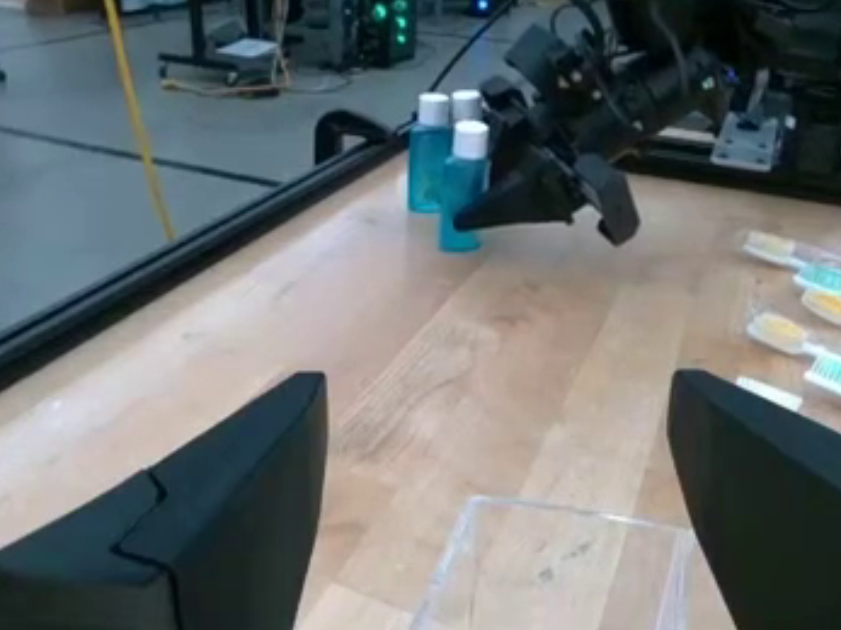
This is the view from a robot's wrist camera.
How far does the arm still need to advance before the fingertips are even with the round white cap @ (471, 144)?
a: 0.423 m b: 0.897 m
a
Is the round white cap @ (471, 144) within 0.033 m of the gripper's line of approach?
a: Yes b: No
b
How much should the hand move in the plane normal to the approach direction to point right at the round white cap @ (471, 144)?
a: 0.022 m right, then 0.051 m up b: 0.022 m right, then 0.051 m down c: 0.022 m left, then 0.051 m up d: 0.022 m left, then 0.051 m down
b
